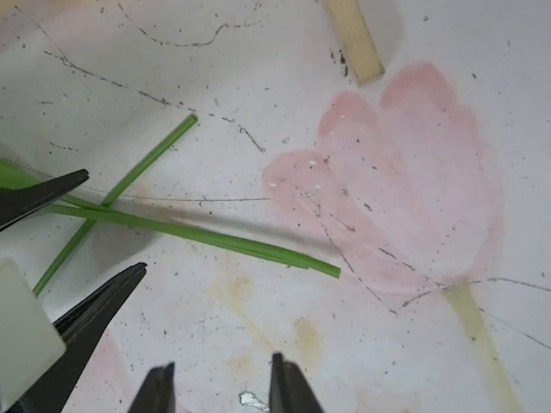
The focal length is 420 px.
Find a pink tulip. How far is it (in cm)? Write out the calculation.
Pixel: (393, 193)
Endpoints: (297, 229), (487, 152)
Apparent span = √((487 − 297)² + (229 − 152)²) = 205 px
Physical span ≈ 9.5 cm
Distance from the camera = focal length × physical span ÷ apparent span = 420 × 9.5 ÷ 205 = 19.5 cm
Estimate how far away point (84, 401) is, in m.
0.268
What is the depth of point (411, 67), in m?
0.202
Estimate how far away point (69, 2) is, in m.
0.262
